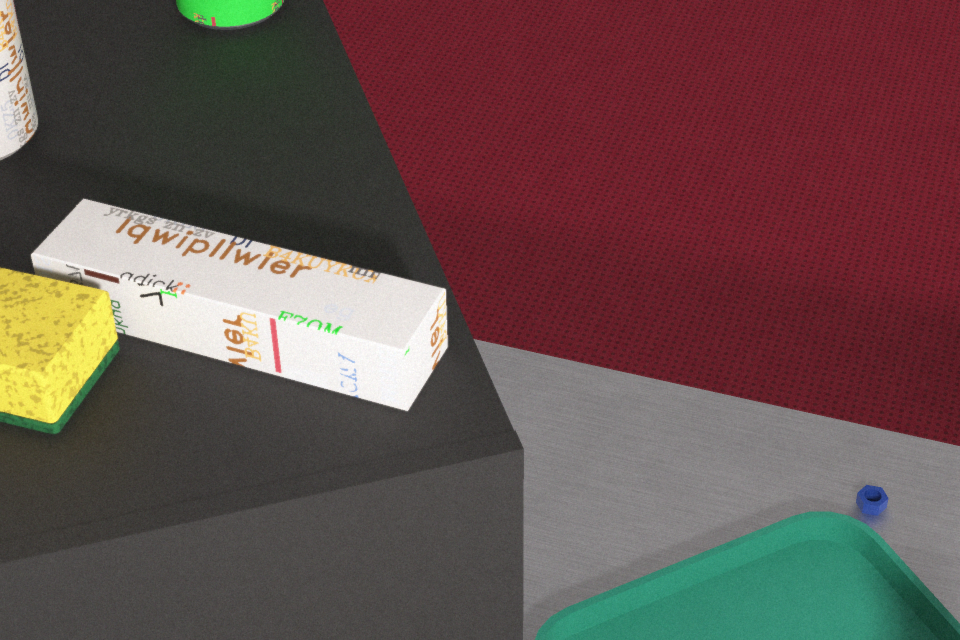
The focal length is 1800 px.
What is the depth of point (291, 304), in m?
0.83
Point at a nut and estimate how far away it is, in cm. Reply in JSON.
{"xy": [874, 495], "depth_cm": 130.4}
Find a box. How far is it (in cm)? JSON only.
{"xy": [253, 302], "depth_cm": 83.4}
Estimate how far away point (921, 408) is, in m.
2.53
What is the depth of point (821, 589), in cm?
123.9
